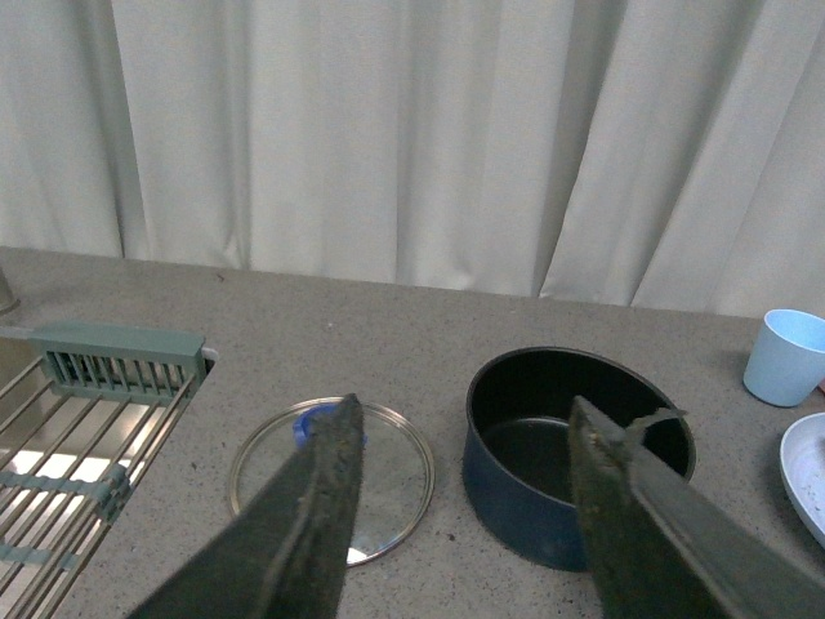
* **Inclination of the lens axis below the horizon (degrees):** 32 deg
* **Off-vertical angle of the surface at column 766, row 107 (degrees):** 1 deg
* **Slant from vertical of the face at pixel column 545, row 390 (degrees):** 1 deg
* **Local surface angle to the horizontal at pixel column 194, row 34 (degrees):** 90 deg
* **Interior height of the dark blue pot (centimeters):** 8.1 centimeters
